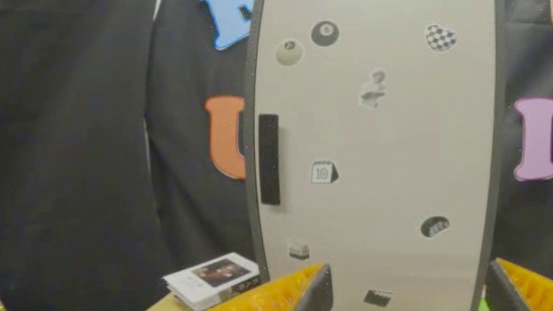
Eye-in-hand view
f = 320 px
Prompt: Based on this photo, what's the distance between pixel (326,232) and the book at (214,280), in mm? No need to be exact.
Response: 472 mm

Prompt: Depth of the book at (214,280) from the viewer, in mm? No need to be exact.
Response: 814 mm

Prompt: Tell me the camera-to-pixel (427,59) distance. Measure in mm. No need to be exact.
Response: 411 mm

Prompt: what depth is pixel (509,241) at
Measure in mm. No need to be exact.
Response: 848 mm

